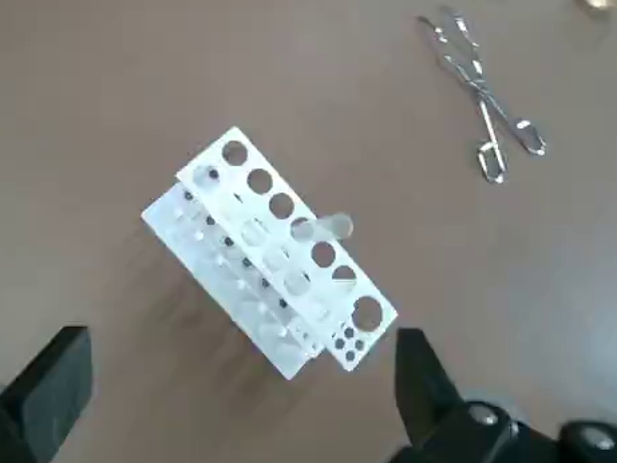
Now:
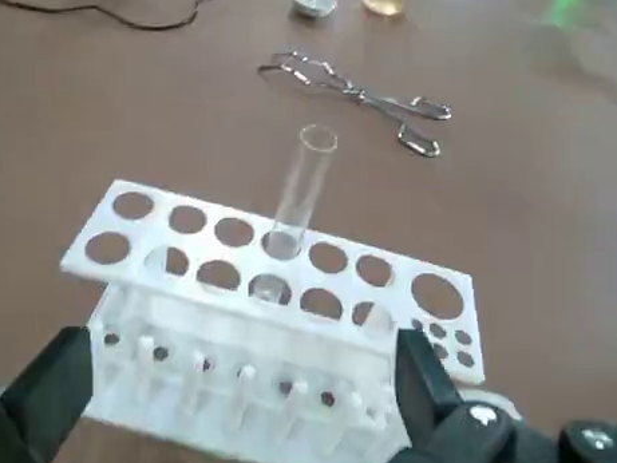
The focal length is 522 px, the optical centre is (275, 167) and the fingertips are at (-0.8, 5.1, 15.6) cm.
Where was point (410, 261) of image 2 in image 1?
[369, 284]
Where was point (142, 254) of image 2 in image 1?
[221, 193]
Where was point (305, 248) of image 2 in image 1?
[315, 241]
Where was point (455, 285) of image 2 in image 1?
[383, 314]
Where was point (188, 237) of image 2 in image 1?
[253, 195]
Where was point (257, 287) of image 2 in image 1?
[271, 250]
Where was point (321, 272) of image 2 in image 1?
[313, 261]
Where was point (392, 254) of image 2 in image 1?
[362, 274]
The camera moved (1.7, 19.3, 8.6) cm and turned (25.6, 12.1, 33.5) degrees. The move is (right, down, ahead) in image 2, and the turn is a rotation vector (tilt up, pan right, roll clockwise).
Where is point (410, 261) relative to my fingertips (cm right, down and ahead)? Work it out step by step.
Match in image 1: (369, 284)
Lens distortion: small
Without the rotation = (369, 284) rotated by (-25.6, -12.1, -33.5) degrees = (401, 495)
Parallax in y = 495 - 261 = 234 px
Pixels from centre = 495 - 167 = 328 px
Depth = (focal length * move down - pixels from centre * move ahead) / parallax = (522 * 19.3 - 328 * 8.6) / 234 = (10074.6 - 2820.8) / 234 = 7253.8 / 234 = 31.0 cm
Right of the camera = (x - centre x) * depth / focal length = (410 - 275) * 31.0 / 522 = 8.0 cm
Down from the camera = (y - centre y) * depth / focal length = (261 - 167) * 31.0 / 522 = 5.6 cm
Offset = (right, down, depth) - fingertips = (8.0, 5.6, 31.0) - (-0.8, 5.1, 15.6) = (8.8, 0.5, 15.4) cm
Would the fingertips close on that exact spot? no
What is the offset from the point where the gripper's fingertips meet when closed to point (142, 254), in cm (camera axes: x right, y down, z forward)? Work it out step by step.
Match in image 1: (221, 193)
Lens distortion: small
Without the rotation = (221, 193) rotated by (-25.6, -12.1, -33.5) degrees = (198, 511)
Parallax in y = 511 - 254 = 257 px
Pixels from centre = 511 - 167 = 344 px
Depth = (focal length * move down - pixels from centre * move ahead) / parallax = (522 * 19.3 - 344 * 8.6) / 257 = (10074.6 - 2958.4) / 257 = 7116.2 / 257 = 27.7 cm
Right of the camera = (x - centre x) * depth / focal length = (142 - 275) * 27.7 / 522 = -7.1 cm
Down from the camera = (y - centre y) * depth / focal length = (254 - 167) * 27.7 / 522 = 4.6 cm
Offset = (right, down, depth) - fingertips = (-7.1, 4.6, 27.7) - (-0.8, 5.1, 15.6) = (-6.3, -0.5, 12.1) cm
Would the fingertips close on that exact spot? no
